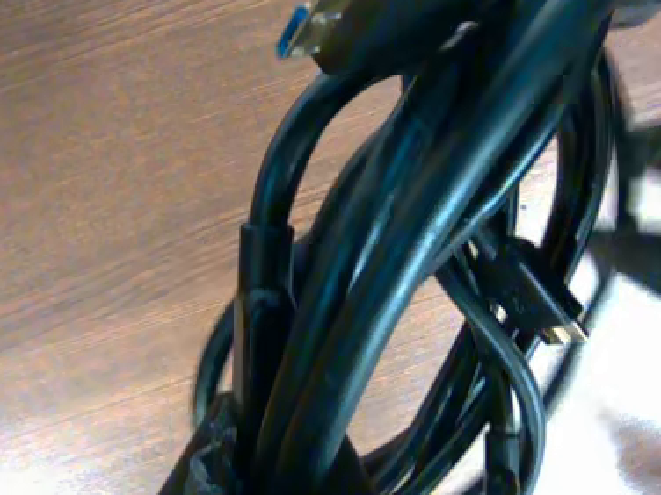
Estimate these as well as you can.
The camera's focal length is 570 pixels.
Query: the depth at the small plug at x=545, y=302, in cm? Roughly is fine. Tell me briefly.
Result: Along the camera's viewing axis, the small plug at x=545, y=302 is 13 cm out.
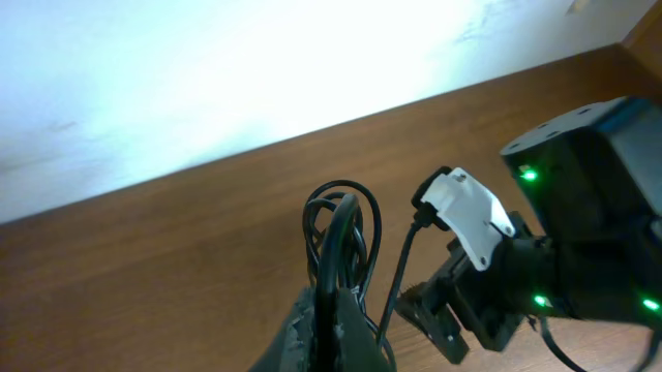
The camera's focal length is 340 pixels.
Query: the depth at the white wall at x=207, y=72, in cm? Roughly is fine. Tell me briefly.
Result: Along the camera's viewing axis, the white wall at x=207, y=72 is 48 cm out.
